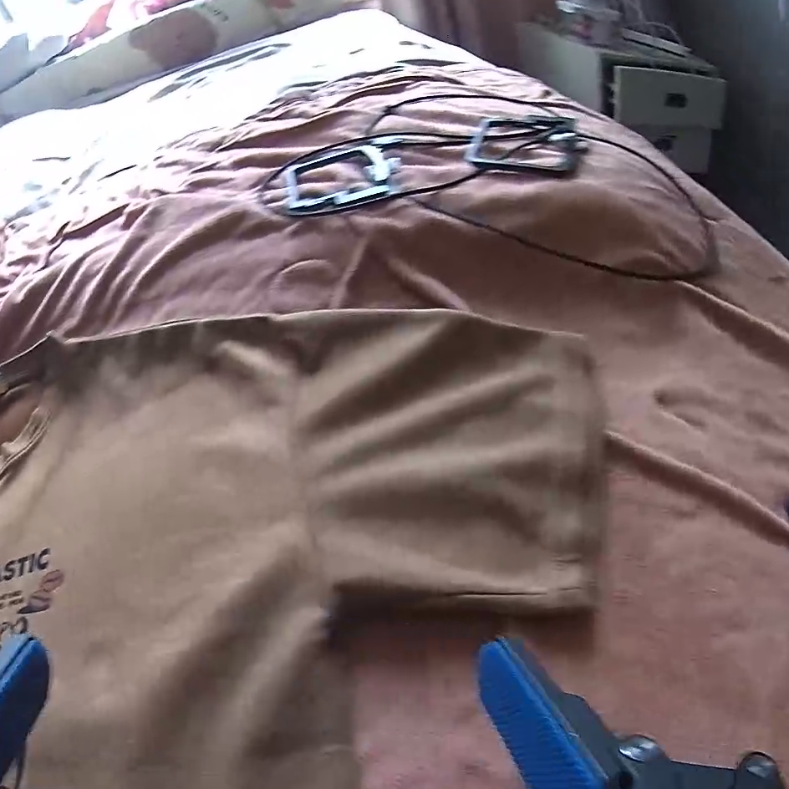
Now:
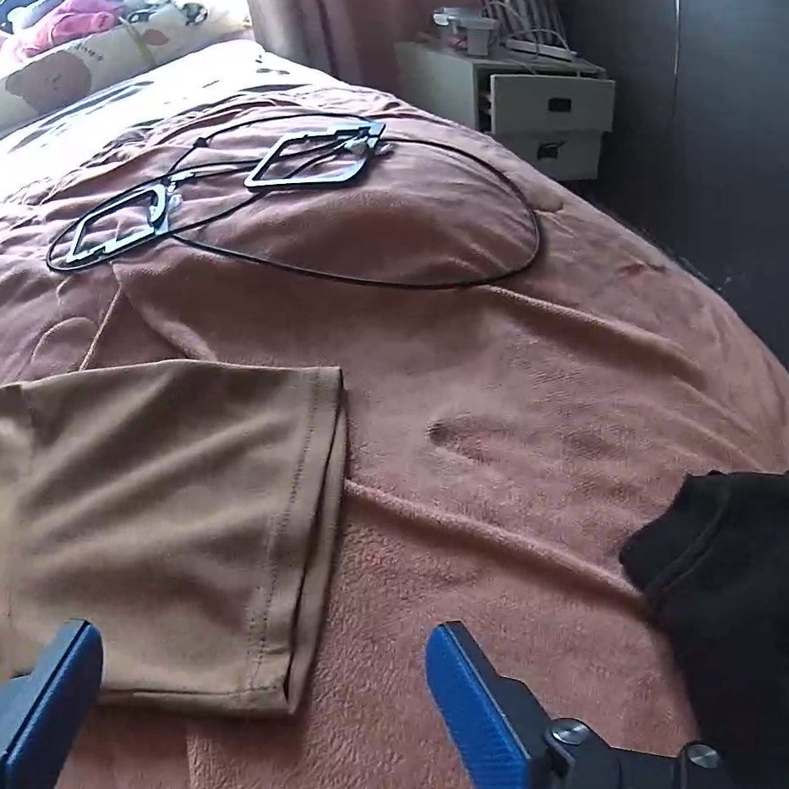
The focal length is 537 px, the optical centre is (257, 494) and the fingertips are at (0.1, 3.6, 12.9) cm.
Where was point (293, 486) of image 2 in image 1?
[565, 429]
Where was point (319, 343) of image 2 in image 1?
[554, 313]
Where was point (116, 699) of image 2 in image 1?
[439, 602]
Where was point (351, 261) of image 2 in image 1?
[578, 244]
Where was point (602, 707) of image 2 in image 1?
[780, 621]
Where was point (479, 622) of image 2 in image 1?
[703, 548]
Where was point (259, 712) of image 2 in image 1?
[567, 609]
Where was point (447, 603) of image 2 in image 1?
[682, 531]
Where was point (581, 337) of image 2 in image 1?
[749, 334]
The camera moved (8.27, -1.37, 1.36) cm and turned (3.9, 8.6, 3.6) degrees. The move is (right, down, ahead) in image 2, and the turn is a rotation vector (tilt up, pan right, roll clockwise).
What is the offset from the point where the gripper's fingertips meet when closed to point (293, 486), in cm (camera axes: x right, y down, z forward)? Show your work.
Match in image 1: (565, 429)
Lens distortion: too large to triangulate
Depth by eye ≈ 25.4 cm
Right of the camera = (x - centre x) · depth / focal length = (293 - 257) · 25.4 / 537 = 1.7 cm
Down from the camera = (y - centre y) · depth / focal length = (486 - 494) · 25.4 / 537 = -0.4 cm
Offset = (right, down, depth) - fingertips = (1.7, -0.4, 25.4) - (0.1, 3.6, 12.9) = (1.6, -4.0, 12.5) cm
If I closed now, would that point be between the fingertips? no
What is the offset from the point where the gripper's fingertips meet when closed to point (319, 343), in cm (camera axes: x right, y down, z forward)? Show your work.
Match in image 1: (554, 313)
Lens distortion: too large to triangulate
Depth by eye ≈ 29.8 cm
Right of the camera ≈ 3.5 cm
Down from the camera ≈ -8.7 cm
Offset = (right, down, depth) - fingertips = (3.5, -8.7, 29.8) - (0.1, 3.6, 12.9) = (3.4, -12.3, 16.9) cm
If I closed now, would that point be between the fingertips? no
